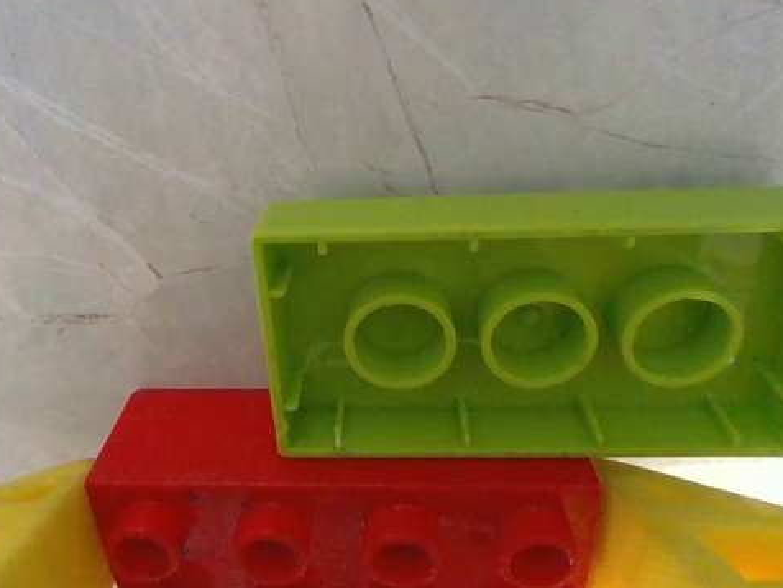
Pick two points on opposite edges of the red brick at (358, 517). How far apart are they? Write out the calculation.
Actual span ≈ 6.4 cm
Opposite edges: (94, 517), (599, 517)
Span in the image = 599 - 94 = 505 px
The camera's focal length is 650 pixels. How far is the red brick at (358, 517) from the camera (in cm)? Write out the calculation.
Depth = focal length * actual span / span in the image = 650 * 6.4 / 505 = 8.2 cm
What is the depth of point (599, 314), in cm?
7.6
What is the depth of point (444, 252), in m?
0.07
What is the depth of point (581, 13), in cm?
7.0
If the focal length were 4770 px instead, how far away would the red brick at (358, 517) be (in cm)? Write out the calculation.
Depth = focal length * actual span / span in the image = 4770 * 6.4 / 505 = 60.5 cm
